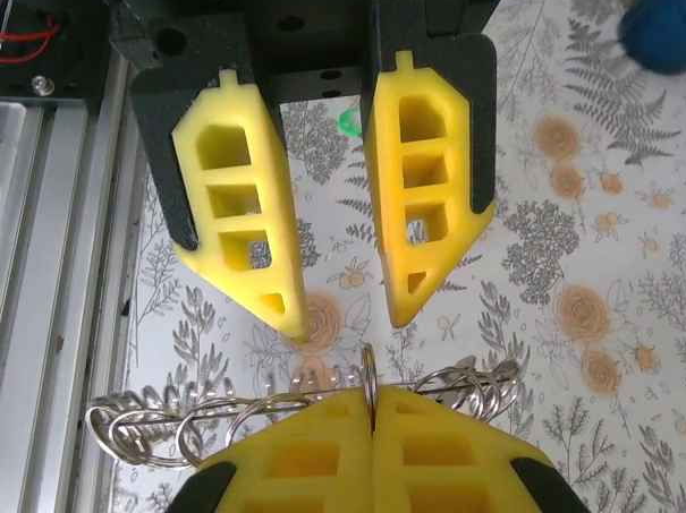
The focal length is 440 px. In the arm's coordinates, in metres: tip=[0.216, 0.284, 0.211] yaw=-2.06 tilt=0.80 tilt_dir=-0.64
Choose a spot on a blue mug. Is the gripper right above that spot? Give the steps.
Blue mug: pixel (680, 15)
Going straight down, the gripper lands at: (319, 406)
Offset right in the picture ≈ 0.281 m
Offset up in the picture ≈ 0.292 m
Picture right, in the arm's axes = (cos(yaw), sin(yaw)) = (cos(-2.06), sin(-2.06)) = (-0.470, -0.883)
Picture up, in the arm's axes = (-sin(yaw), cos(yaw)) = (0.883, -0.470)
Move = offset right * picture right + offset up * picture up = 0.281 * (-0.470, -0.883) + 0.292 * (0.883, -0.470) = (0.126, -0.385) m
Goal = tip + move = (0.216, 0.284) + (0.126, -0.385) = (0.342, -0.101) m
Length of the move = sqrt(0.126^2 + (-0.385)^2) = 0.405 m
Lined up (within 0.02 m)? 0.405 >= 0.02, so no
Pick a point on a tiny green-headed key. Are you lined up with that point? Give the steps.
Tiny green-headed key: pixel (346, 119)
Going straight down, the gripper lands at: (319, 406)
Offset right in the picture ≈ 0.016 m
Offset up in the picture ≈ 0.211 m
Picture right, in the arm's axes = (cos(yaw), sin(yaw)) = (cos(-2.06), sin(-2.06)) = (-0.470, -0.883)
Picture up, in the arm's axes = (-sin(yaw), cos(yaw)) = (0.883, -0.470)
Move = offset right * picture right + offset up * picture up = 0.016 * (-0.470, -0.883) + 0.211 * (0.883, -0.470) = (0.179, -0.113) m
Goal = tip + move = (0.216, 0.284) + (0.179, -0.113) = (0.395, 0.171) m
Length of the move = sqrt(0.179^2 + (-0.113)^2) = 0.212 m
Lined up (within 0.02 m)? 0.212 >= 0.02, so no
